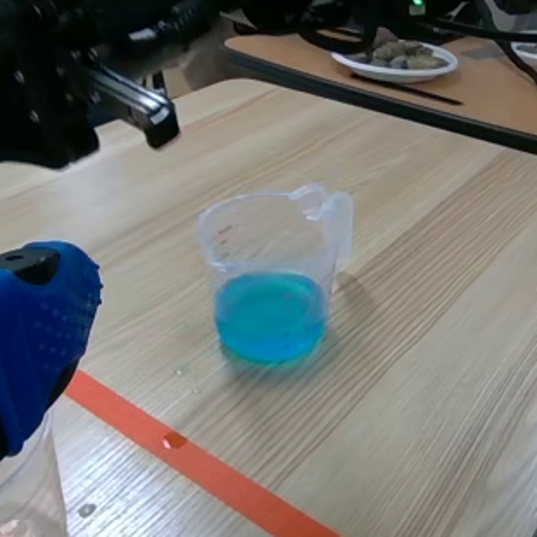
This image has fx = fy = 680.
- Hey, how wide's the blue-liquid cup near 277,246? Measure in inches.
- That'd be about 3.3 inches.
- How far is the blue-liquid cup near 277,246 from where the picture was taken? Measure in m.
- Maybe 0.481 metres.
